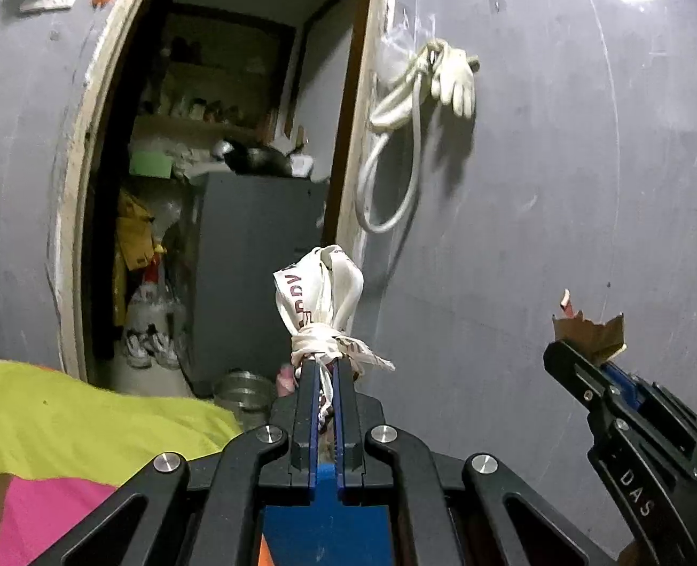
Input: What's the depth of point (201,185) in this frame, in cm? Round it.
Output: 101 cm
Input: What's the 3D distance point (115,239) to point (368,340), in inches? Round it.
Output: 48 in
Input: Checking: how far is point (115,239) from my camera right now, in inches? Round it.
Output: 48 in
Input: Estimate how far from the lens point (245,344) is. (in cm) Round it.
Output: 113 cm
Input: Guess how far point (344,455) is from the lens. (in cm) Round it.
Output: 7 cm
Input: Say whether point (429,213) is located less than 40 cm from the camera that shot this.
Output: nope
